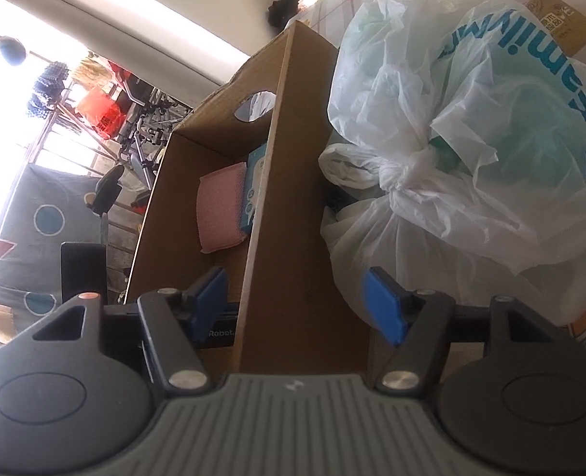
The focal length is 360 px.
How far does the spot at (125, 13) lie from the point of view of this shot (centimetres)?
Depth: 130.9 cm.
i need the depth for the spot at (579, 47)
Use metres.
I'd estimate 0.170 m.
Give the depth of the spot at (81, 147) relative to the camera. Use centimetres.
I'd say 232.2 cm.
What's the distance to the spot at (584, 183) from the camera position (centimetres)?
Looks like 12.5 cm.
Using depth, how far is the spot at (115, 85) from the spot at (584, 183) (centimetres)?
About 247.5 cm apart.
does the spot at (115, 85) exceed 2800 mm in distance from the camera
No
